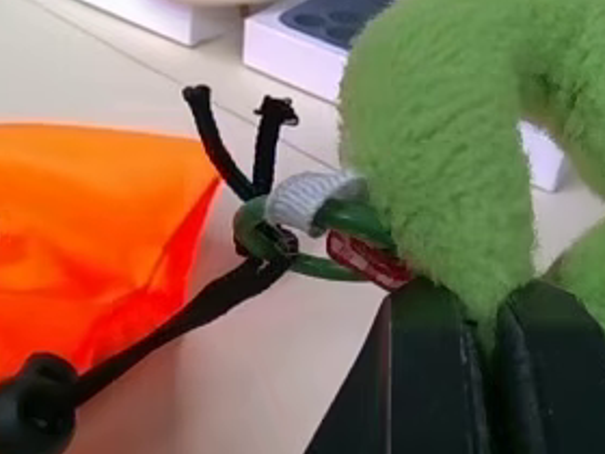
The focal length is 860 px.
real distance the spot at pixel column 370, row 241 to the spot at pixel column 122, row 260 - 0.174 m
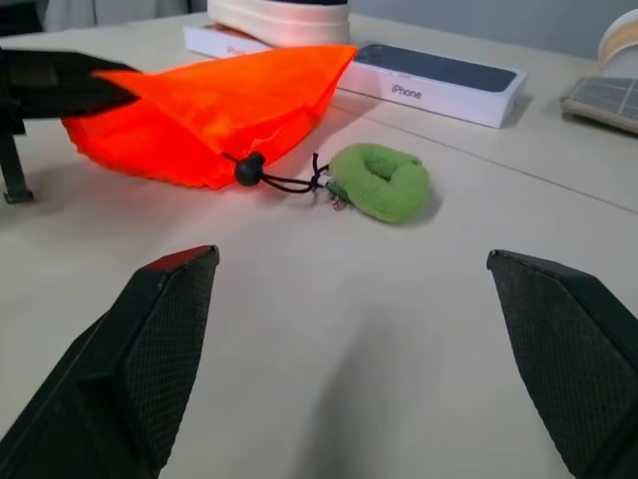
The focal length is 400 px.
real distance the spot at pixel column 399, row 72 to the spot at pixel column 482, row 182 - 0.159 m
